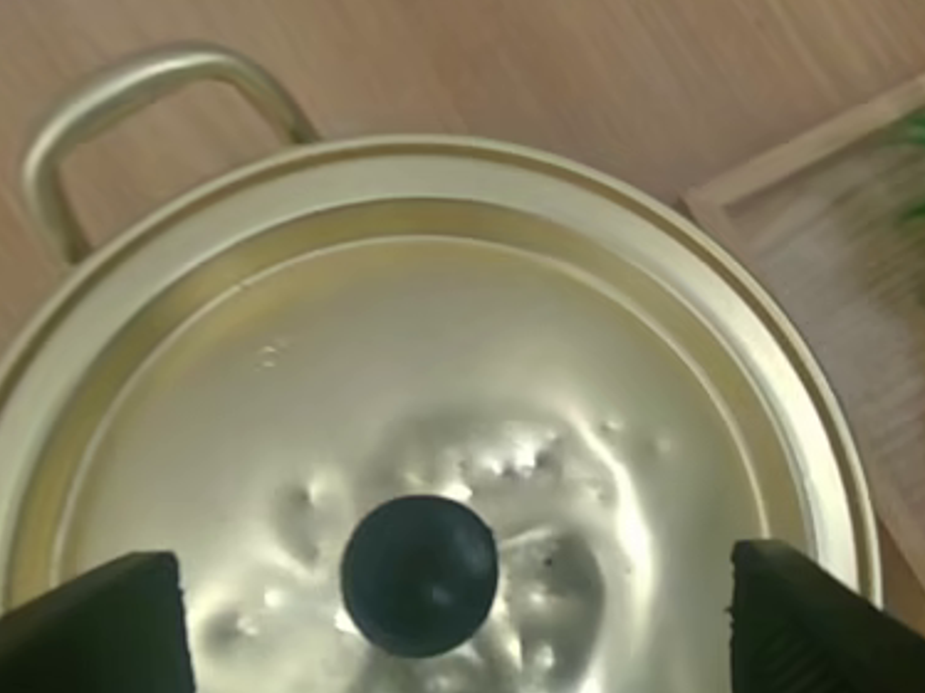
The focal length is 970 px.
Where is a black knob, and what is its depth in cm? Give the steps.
Pixel: (421, 555)
Edge pixels: (420, 496), (420, 657)
Apparent span = 657 - 496 = 161 px
Real span ≈ 2.6 cm
Depth = focal length * real span / apparent span = 970 * 2.6 / 161 = 15.7 cm
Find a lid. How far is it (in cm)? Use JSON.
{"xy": [349, 330], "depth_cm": 18.8}
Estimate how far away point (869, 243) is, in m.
0.279
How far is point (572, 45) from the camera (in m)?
0.291
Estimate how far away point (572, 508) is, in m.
0.181
